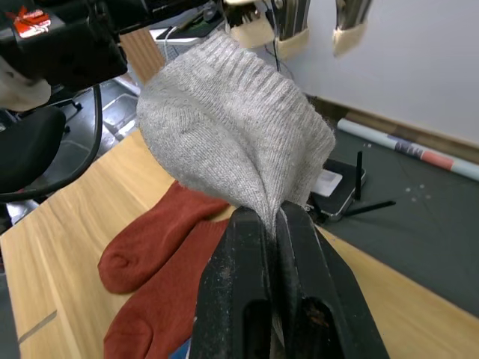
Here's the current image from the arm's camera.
The actual distance between the rust-red sock @ (135, 254) and the light grey sock @ (230, 126) is close to 264 millimetres.
The span of the light grey sock @ (230, 126) from edge to edge is 56 millimetres.
Comparing the light grey sock @ (230, 126) with the rust-red sock @ (135, 254), the nearer to the camera is the light grey sock.
Judging from the image, the light grey sock @ (230, 126) is about 80 millimetres long.
